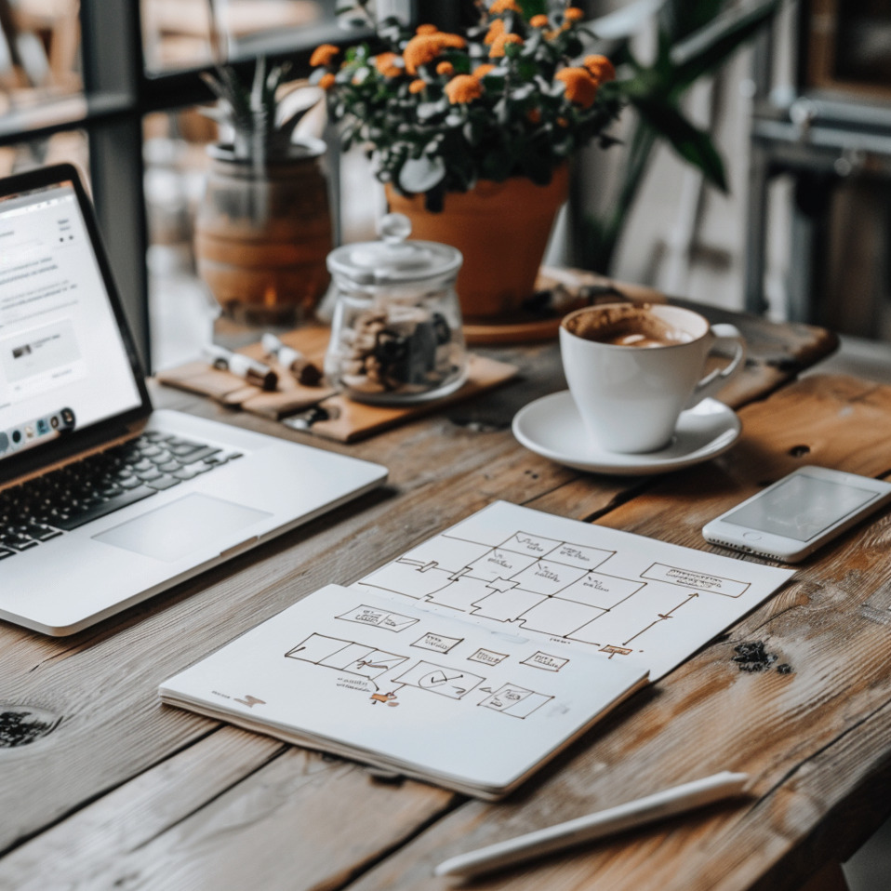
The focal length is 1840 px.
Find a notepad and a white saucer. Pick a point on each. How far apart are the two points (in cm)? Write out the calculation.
Notepad: pixel (476, 646), depth: about 97.6 cm
White saucer: pixel (582, 455), depth: about 120.5 cm
Gap in the image plane: about 12.4 cm
Depth gap = 120.5 - 97.6 = 22.9 cm
Straight-line distance = sqrt(gap in the image plane^2 + depth gap^2) = sqrt(12.4^2 + 22.9^2) = 26.0 cm
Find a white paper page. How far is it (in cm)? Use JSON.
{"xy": [405, 689], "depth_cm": 94.2}
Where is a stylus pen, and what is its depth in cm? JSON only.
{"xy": [595, 824], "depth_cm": 85.5}
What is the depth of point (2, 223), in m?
1.169
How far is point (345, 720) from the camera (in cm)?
92.1
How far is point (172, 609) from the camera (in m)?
1.032
